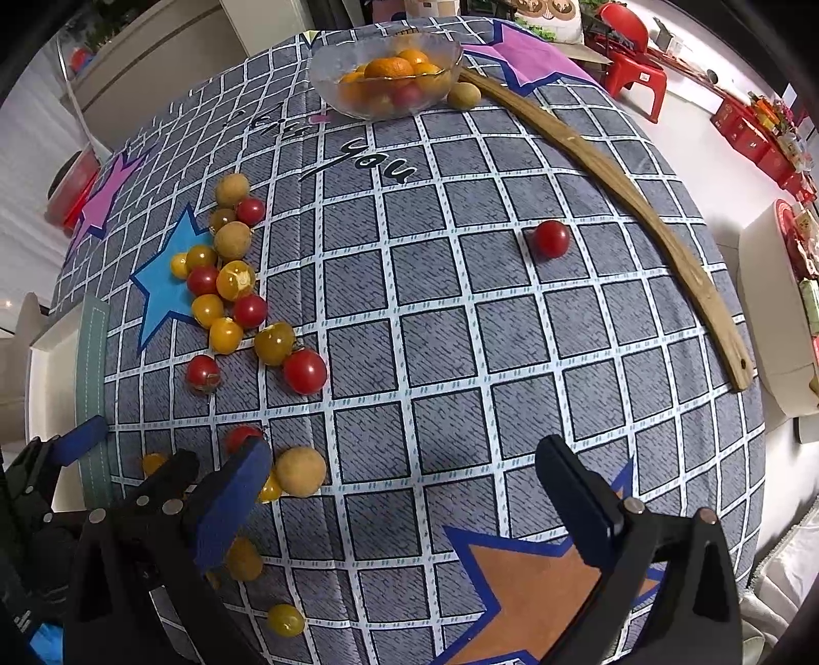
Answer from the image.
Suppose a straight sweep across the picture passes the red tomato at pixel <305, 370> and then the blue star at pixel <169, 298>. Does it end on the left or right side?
Left.
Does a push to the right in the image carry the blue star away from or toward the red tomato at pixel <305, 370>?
Toward.
